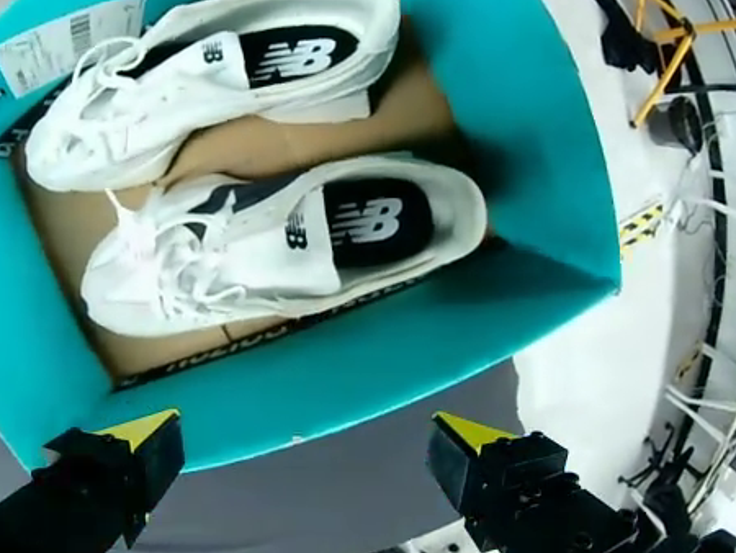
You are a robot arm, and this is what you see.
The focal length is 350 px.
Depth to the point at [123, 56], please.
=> approximately 13.5 cm
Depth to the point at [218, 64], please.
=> approximately 15.0 cm
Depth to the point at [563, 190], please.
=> approximately 18.5 cm
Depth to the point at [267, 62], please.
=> approximately 19.4 cm
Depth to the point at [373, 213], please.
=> approximately 23.6 cm
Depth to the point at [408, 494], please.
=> approximately 37.6 cm
